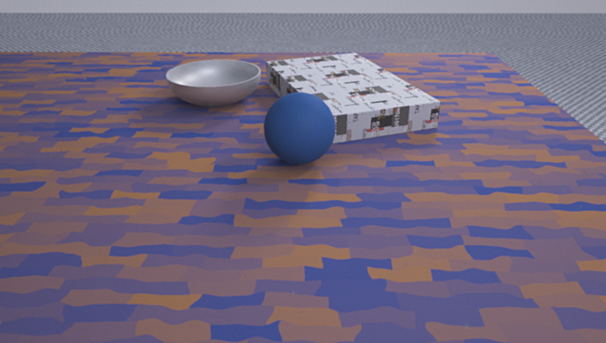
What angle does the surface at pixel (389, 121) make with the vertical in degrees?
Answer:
about 0 deg
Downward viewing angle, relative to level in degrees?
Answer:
about 28 deg
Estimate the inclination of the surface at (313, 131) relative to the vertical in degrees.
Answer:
about 15 deg
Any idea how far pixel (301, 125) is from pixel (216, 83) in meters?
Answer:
about 0.27 m
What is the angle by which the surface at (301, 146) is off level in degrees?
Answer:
about 84 deg
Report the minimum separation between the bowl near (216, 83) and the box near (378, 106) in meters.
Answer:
about 0.02 m
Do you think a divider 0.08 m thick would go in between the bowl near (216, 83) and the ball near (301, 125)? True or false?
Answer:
true
